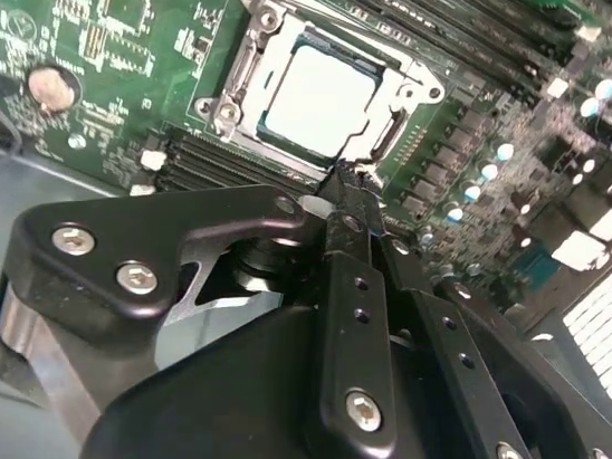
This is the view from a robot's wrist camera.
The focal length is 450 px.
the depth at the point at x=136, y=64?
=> Approximately 20.2 centimeters.
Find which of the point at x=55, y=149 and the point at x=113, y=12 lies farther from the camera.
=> I think the point at x=55, y=149.
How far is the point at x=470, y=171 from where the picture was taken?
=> 22.6 centimeters from the camera.
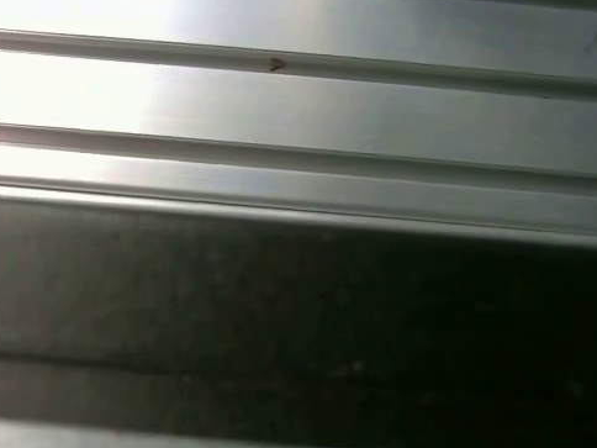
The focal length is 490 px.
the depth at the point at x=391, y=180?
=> Approximately 19.1 centimeters.
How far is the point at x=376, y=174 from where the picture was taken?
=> 19.2 centimeters from the camera.
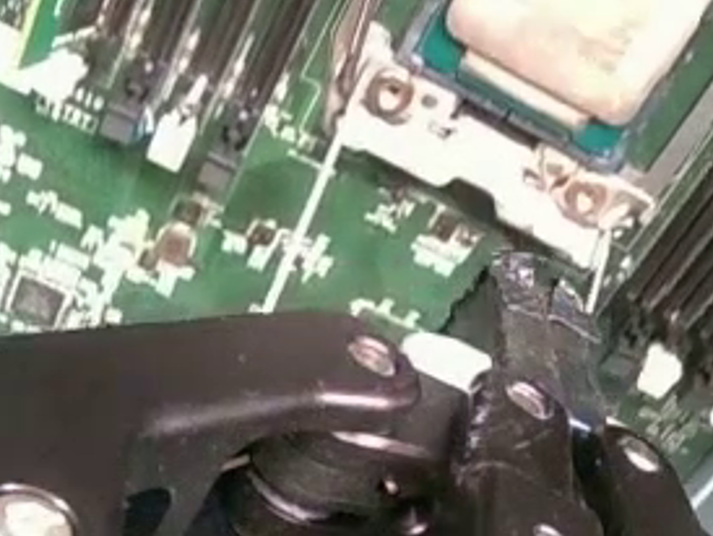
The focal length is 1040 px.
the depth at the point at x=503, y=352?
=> Approximately 13.7 centimeters.
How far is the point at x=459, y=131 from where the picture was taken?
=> 21.3 centimeters from the camera.
